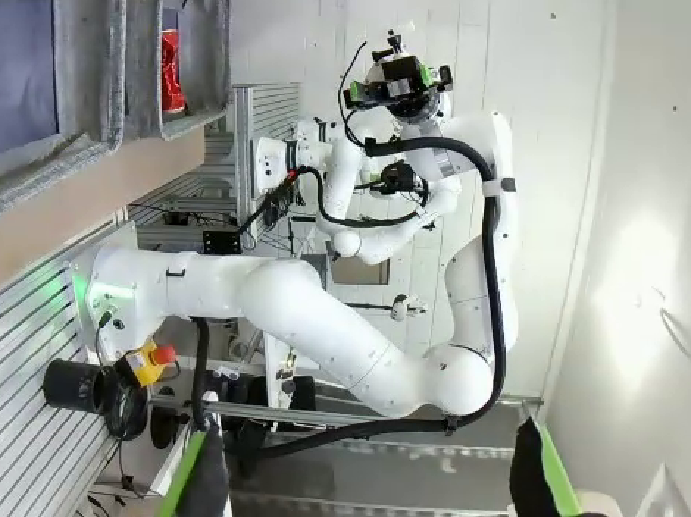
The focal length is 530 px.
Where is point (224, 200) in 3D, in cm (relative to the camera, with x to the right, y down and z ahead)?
(-53.4, -26.1, 231.5)

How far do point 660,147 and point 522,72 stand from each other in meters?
1.142

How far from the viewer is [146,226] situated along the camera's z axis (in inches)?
81.81

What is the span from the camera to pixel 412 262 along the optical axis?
12.000 feet

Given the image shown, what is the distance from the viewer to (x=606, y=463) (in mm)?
2550

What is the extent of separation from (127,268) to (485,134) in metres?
0.646

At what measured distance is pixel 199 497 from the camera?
111mm

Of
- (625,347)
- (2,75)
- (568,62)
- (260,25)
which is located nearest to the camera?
(2,75)

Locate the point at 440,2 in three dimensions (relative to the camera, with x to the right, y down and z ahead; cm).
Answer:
(61.1, -167.3, 316.6)

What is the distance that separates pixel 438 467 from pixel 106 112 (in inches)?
131.63

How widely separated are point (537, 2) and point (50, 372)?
339.2 cm

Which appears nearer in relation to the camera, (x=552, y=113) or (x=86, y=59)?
(x=86, y=59)

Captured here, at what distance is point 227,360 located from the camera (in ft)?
7.202

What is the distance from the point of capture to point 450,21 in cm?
319.0

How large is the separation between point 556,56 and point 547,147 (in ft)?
2.009

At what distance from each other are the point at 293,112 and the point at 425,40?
1.206 m

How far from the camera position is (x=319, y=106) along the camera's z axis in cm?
352.2

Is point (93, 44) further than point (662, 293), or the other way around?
point (662, 293)

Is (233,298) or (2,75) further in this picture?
(233,298)

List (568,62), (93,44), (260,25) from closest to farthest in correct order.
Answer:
(93,44), (568,62), (260,25)

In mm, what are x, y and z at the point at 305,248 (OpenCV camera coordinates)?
(-196, -48, 2599)

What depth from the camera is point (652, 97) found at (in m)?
2.453

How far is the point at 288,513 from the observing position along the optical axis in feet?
9.672
